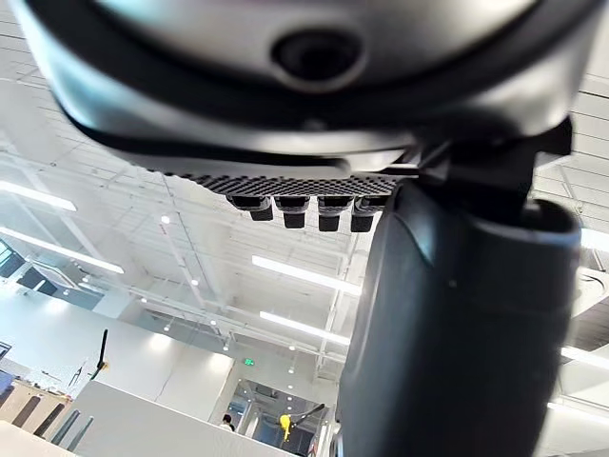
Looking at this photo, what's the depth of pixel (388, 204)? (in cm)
6.6 centimeters
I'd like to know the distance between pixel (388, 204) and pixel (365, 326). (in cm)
2.8 centimeters
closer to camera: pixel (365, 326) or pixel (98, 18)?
pixel (98, 18)
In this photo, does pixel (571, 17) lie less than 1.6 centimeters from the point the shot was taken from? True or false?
false
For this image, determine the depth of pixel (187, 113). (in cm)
4.4 centimeters
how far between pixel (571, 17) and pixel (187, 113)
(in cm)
5.6 centimeters
